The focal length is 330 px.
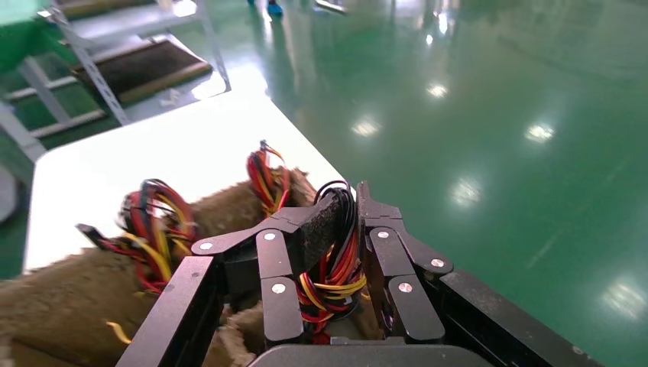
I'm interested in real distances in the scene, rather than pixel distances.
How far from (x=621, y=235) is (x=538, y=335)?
61.90 inches

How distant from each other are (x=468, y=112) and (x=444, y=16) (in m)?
1.583

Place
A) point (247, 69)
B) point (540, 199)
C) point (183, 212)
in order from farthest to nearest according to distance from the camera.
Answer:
point (247, 69)
point (540, 199)
point (183, 212)

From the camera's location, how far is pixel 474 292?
8.9 centimetres

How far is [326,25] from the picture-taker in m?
3.055

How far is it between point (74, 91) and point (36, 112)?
28.2cm

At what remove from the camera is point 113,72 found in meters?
1.649

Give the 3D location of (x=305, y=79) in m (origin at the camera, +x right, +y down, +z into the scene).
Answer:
(-0.154, -0.764, 2.360)

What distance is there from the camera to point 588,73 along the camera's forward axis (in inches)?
81.24

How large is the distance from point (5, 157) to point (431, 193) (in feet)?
7.737

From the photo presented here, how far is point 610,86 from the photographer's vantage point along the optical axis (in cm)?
192.7

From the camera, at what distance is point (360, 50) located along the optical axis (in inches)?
103.04

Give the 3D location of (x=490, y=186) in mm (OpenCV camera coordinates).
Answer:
(728, 0, 1473)

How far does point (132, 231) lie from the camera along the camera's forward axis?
0.229 metres

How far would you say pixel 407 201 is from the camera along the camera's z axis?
1.471 metres

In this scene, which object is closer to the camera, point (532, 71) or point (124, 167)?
point (124, 167)

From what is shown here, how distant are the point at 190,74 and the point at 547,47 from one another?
2419 millimetres

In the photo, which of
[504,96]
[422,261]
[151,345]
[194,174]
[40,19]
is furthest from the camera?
[504,96]

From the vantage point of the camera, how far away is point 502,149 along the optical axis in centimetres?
163.8

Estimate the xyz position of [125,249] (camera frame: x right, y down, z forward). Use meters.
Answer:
(-0.144, 0.045, 0.237)

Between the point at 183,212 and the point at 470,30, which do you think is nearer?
the point at 183,212

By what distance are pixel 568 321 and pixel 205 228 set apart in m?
1.226

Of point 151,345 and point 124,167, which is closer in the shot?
point 151,345
